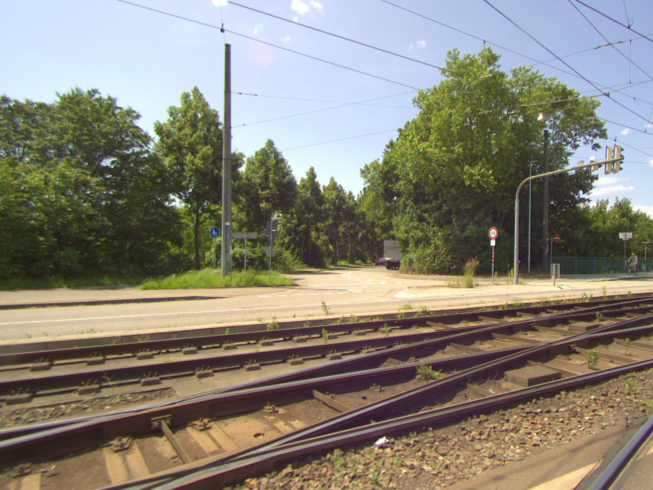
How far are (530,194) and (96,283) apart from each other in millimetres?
33305

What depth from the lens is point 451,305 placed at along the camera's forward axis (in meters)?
11.1

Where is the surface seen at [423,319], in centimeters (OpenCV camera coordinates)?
(226, 167, 950)

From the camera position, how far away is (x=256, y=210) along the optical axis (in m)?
38.7

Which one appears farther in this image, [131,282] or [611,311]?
[131,282]

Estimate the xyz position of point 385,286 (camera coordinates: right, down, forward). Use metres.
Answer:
(2.71, 1.77, 18.51)

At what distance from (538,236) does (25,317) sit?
34.2 metres

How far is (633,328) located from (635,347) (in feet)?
5.46

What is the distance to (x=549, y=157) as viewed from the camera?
118 feet

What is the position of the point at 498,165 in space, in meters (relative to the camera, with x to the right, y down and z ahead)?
(13.42, -5.94, 31.50)

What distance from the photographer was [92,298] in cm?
1365

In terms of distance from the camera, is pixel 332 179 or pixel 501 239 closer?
pixel 501 239

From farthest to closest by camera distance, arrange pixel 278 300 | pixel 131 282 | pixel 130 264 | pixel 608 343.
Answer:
pixel 130 264 → pixel 131 282 → pixel 278 300 → pixel 608 343

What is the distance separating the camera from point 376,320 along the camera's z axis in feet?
29.4

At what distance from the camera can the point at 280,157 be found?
39.7m

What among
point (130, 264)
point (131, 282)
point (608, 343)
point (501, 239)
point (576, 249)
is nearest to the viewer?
point (608, 343)

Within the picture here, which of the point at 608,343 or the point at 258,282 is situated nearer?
the point at 608,343

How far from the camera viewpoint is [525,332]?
294 inches

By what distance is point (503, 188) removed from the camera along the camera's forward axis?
3412 centimetres

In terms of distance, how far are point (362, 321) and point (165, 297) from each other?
778 cm

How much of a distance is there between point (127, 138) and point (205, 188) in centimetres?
506

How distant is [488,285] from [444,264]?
16.4m

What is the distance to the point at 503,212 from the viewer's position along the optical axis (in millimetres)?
41535
